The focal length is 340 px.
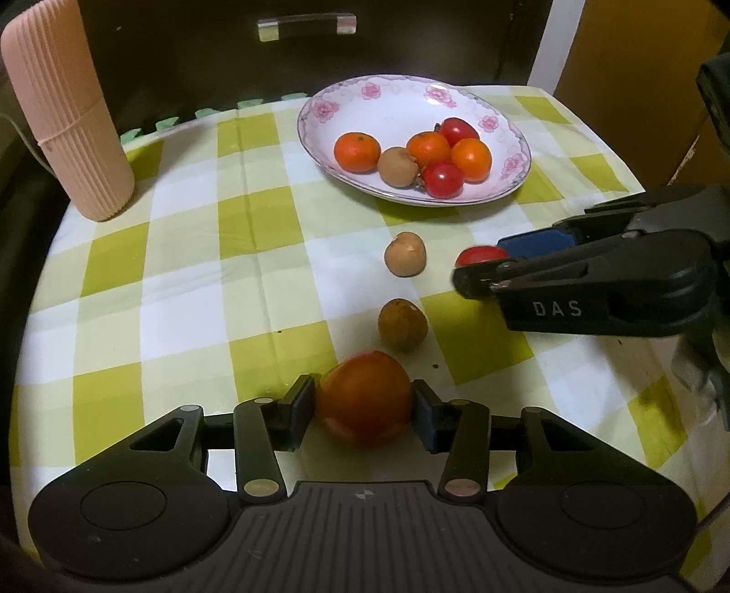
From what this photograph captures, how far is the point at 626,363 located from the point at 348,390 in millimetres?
196

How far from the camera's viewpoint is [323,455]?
15.2 centimetres

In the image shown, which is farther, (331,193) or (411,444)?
(331,193)

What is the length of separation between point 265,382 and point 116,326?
0.107m

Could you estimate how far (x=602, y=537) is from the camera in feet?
0.126

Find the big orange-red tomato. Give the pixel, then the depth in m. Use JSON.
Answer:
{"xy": [365, 402], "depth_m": 0.124}

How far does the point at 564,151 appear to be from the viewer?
11.20 inches

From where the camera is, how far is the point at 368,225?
22.2 cm

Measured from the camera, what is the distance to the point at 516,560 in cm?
4.0

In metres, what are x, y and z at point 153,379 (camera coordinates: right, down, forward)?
(-0.116, 0.039, 0.159)

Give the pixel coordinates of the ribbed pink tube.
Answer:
(63, 114)

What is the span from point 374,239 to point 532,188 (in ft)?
0.502

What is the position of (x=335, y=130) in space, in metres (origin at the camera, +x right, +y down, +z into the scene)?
(-0.023, -0.146, 0.252)

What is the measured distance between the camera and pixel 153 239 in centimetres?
20.4

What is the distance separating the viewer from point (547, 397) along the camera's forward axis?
0.564 ft

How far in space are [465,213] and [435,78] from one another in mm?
208

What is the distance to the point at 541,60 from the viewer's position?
63.7 centimetres

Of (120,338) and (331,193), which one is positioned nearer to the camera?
(120,338)

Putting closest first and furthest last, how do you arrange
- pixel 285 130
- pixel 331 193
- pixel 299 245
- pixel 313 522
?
pixel 313 522
pixel 299 245
pixel 331 193
pixel 285 130
